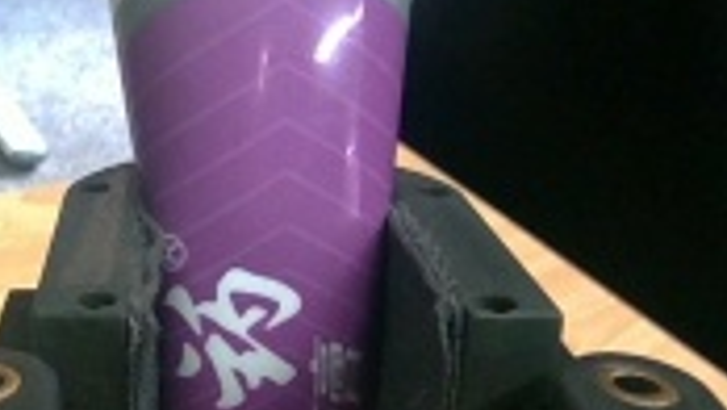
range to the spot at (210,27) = 0.082 m
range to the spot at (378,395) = 0.097 m
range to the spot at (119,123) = 1.660 m
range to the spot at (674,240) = 1.294 m
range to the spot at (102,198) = 0.095 m
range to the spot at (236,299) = 0.089 m
